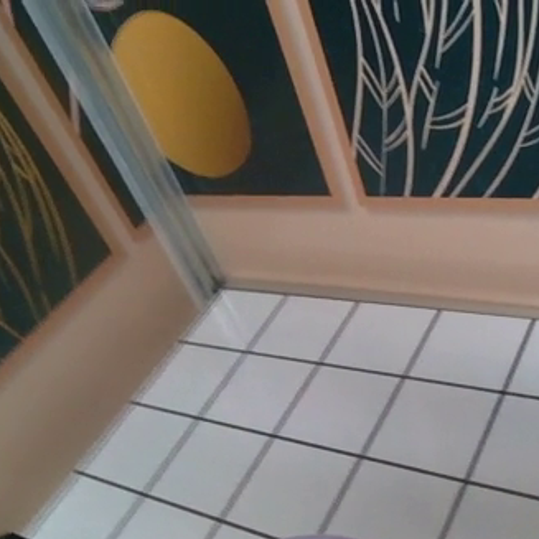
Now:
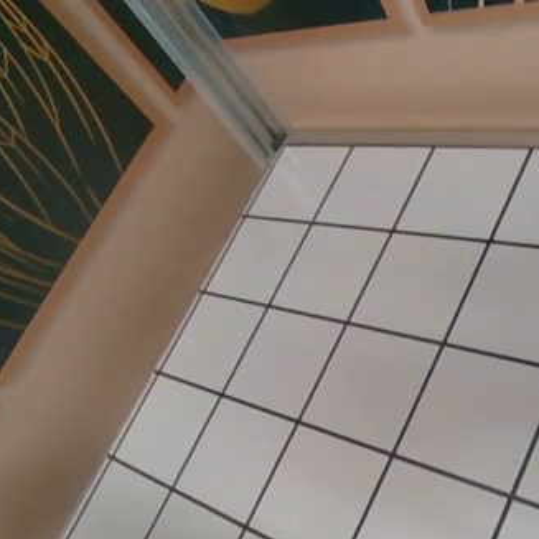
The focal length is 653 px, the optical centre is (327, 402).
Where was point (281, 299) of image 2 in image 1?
[211, 413]
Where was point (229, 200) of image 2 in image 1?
[169, 327]
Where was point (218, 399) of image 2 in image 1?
[141, 499]
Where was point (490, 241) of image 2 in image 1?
[404, 377]
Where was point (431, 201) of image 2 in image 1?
[354, 343]
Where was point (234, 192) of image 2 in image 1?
[173, 322]
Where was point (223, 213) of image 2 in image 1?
[160, 338]
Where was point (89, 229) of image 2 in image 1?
[35, 330]
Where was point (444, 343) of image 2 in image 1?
[362, 456]
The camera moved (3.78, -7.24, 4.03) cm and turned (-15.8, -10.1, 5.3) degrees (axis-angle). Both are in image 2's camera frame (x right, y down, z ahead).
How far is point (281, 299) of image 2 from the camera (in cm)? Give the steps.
Same point in image 1: (211, 413)
Lens distortion: small
With the camera's turn undone = (211, 413) rotated by (15.8, 10.1, -5.3) degrees = (319, 236)
Parallax in y = 236 − 299 = -63 px
Pixels from centre = 236 − 402 = -166 px
Depth = (focal length × move down − pixels from centre × move ahead) ÷ parallax = (653 × (-7.24) − (-166) × 4.03) ÷ (-63) = (-4727.72 − (-668.98)) ÷ (-63) = -4058.74 ÷ (-63) = 64.4 cm
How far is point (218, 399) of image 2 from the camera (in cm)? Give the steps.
Same point in image 1: (141, 499)
Lens distortion: small
With the camera's turn undone = (141, 499) rotated by (15.8, 10.1, -5.3) degrees = (263, 328)
Parallax in y = 328 − 399 = -71 px
Pixels from centre = 328 − 402 = -74 px
Depth = (focal length × move down − pixels from centre × move ahead) ÷ parallax = (653 × (-7.24) − (-74) × 4.03) ÷ (-71) = (-4727.72 − (-298.22)) ÷ (-71) = -4429.5 ÷ (-71) = 62.4 cm
